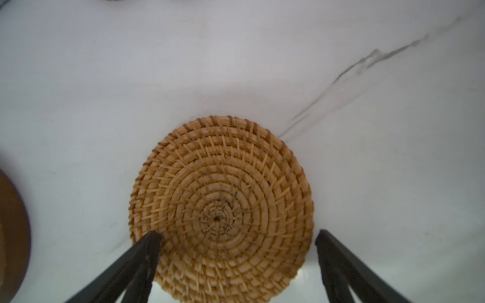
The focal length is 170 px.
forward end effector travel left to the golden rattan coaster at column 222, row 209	0.7 centimetres
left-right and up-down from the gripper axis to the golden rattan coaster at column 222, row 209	0.9 centimetres left; 1.6 centimetres up
